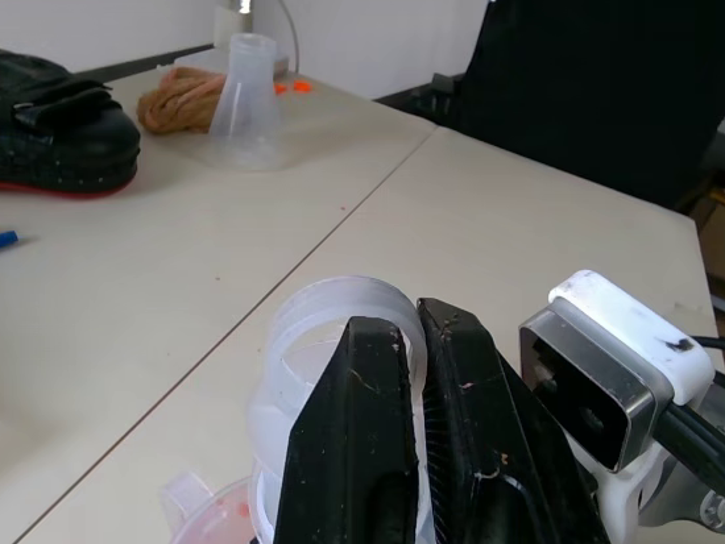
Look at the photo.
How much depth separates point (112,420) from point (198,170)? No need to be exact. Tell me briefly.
236 mm.
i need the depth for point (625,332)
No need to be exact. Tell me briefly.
138 mm or so.
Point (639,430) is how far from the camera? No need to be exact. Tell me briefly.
Looks like 136 mm.
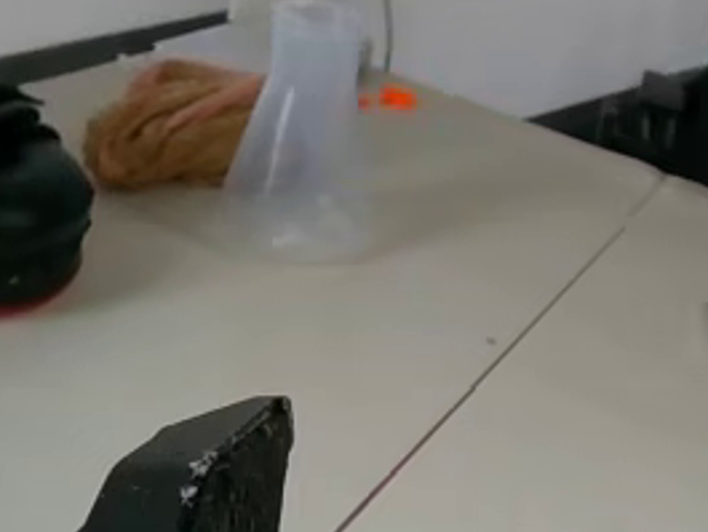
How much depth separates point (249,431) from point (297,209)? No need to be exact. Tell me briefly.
487 mm.
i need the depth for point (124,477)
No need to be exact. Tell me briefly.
79 mm or so.
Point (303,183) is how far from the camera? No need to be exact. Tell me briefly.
Looks like 575 mm.
